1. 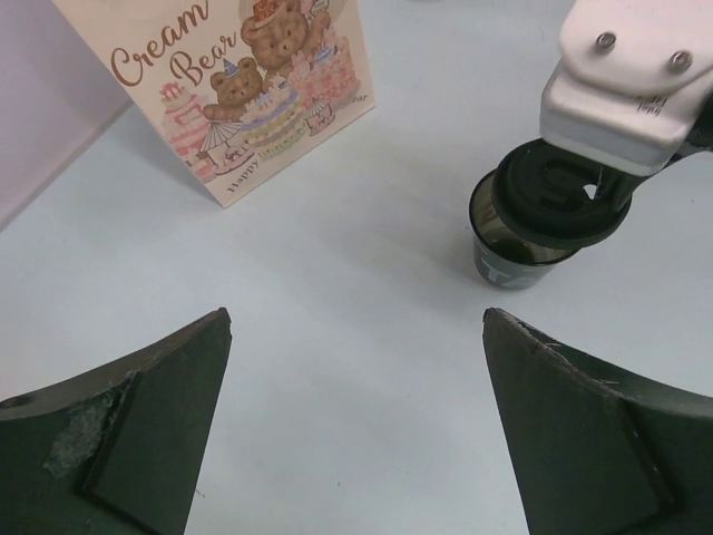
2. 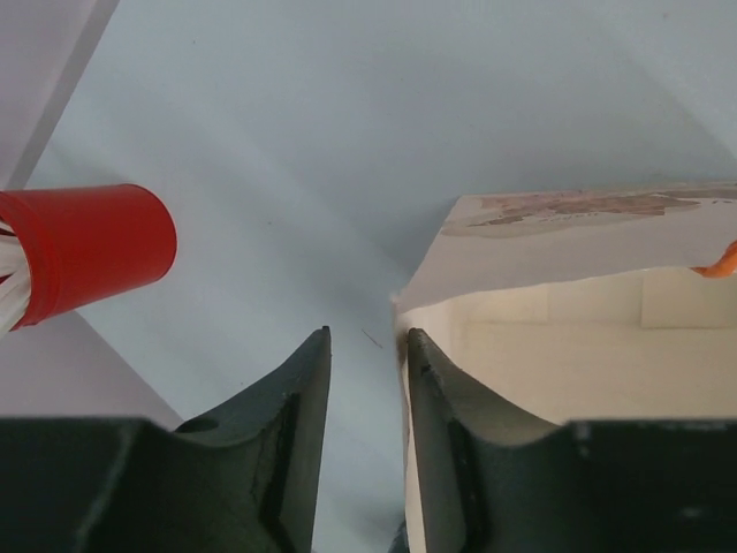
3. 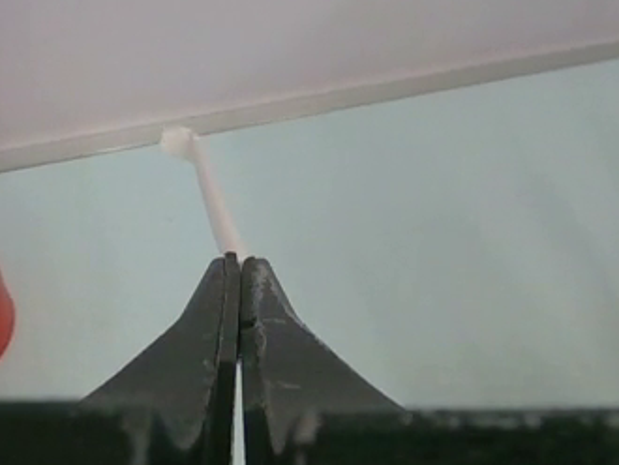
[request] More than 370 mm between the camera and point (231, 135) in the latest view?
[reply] Yep
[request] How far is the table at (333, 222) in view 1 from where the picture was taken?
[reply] 447 mm
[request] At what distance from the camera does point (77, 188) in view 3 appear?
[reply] 645 mm
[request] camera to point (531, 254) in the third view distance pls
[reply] 701 mm
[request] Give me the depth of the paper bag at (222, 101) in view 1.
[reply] 374 mm
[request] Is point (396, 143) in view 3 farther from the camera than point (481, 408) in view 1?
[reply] Yep
